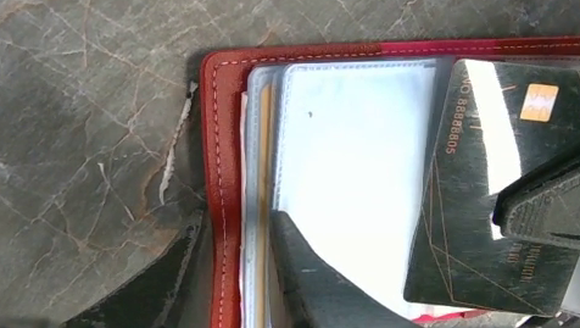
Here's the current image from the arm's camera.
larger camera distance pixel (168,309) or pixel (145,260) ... Pixel (145,260).
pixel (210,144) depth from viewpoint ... 14.4 centimetres.
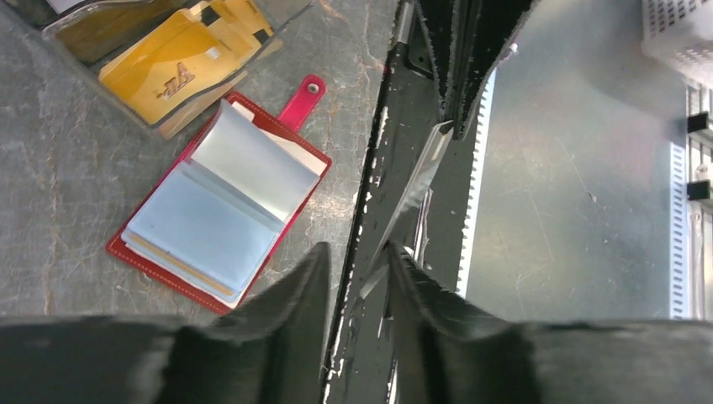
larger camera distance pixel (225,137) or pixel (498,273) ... Pixel (498,273).
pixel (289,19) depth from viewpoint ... 33.9 centimetres.
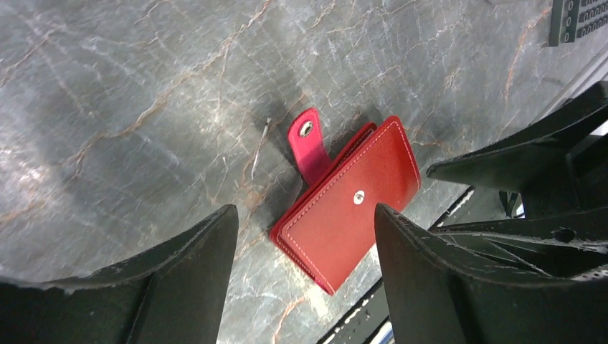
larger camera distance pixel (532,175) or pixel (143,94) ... Pixel (532,175).
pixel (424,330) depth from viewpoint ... 8.6 centimetres.
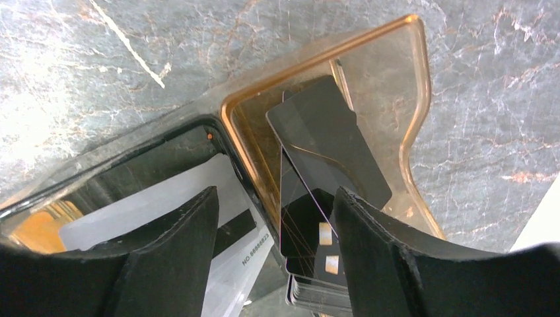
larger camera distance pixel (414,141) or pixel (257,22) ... Pixel (414,141).
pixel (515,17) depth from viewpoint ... 19.0 centimetres.
